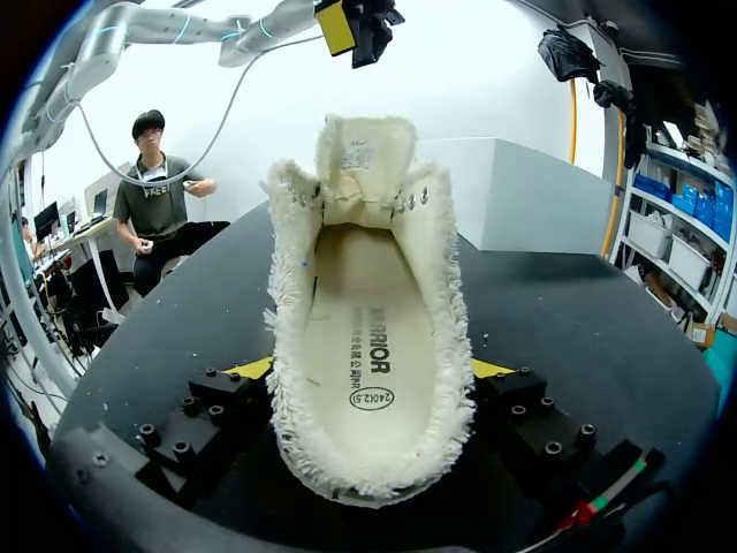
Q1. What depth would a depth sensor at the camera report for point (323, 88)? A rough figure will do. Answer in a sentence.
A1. The range from the camera to point (323, 88) is 1116 millimeters.

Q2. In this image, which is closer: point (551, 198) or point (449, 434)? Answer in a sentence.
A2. Of point (551, 198) and point (449, 434), the shallower in depth is point (449, 434).

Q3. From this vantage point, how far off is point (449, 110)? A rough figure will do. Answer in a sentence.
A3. The distance from the camera to point (449, 110) is 1175 millimeters.

